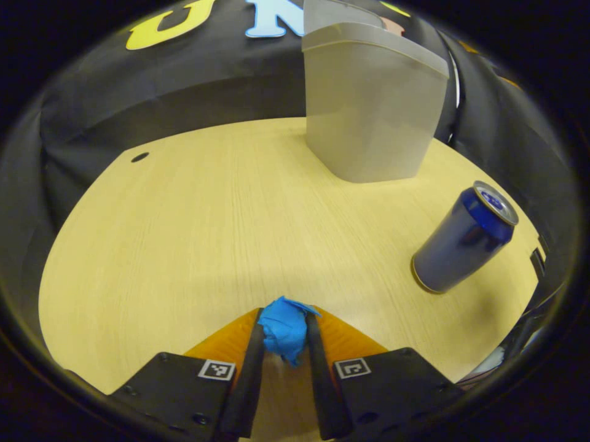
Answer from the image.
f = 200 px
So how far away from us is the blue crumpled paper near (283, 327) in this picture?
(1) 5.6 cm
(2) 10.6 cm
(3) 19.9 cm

(2)

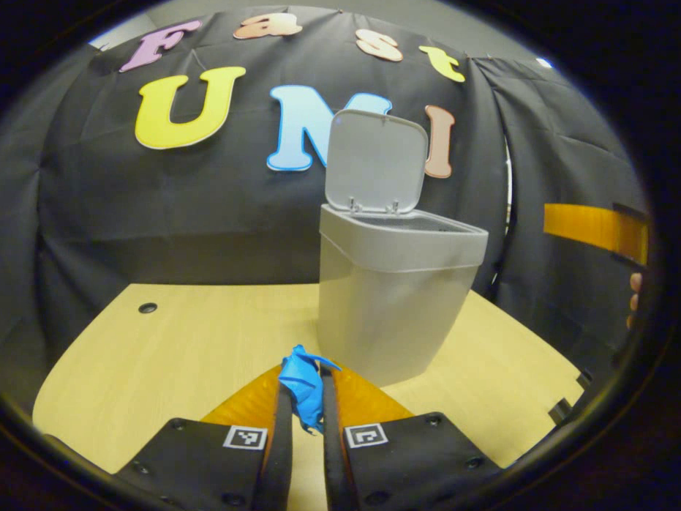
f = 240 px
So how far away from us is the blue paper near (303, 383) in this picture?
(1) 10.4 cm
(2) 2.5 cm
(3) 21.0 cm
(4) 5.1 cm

(1)

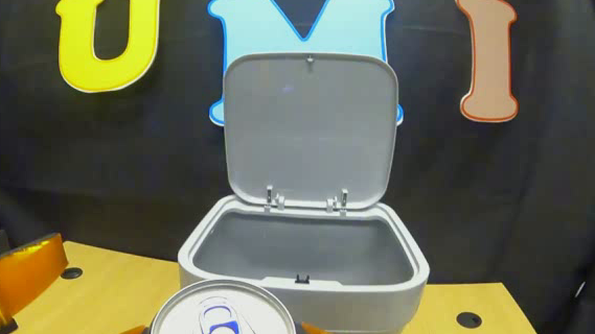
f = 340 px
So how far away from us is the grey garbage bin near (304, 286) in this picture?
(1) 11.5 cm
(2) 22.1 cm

(2)

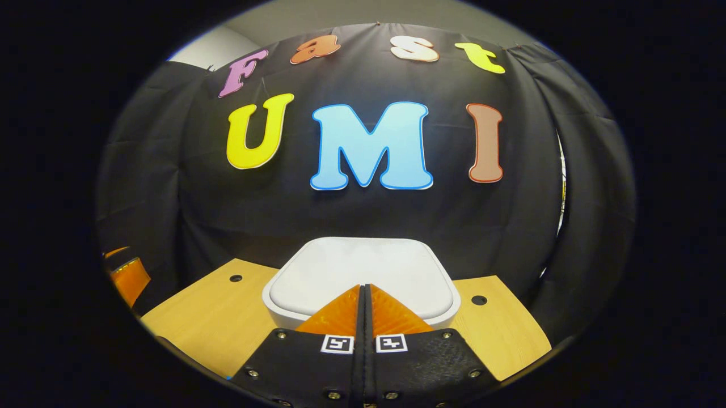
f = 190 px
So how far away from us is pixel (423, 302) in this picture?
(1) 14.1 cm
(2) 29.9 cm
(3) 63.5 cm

(1)

